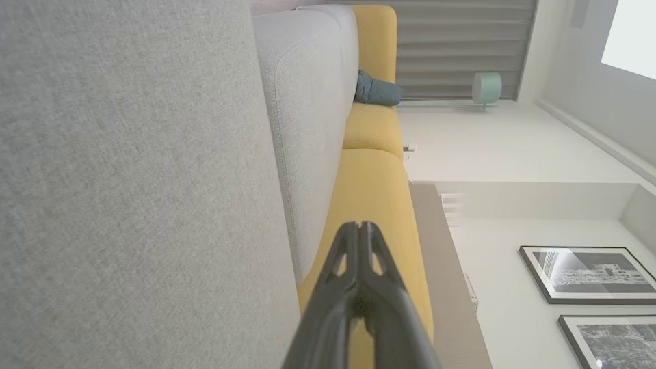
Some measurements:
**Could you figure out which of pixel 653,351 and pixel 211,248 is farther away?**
Looks like pixel 653,351.

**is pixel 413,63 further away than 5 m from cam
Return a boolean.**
false

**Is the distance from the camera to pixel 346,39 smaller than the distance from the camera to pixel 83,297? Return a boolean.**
false

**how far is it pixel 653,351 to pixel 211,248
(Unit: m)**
Best guess: 1.87 m.

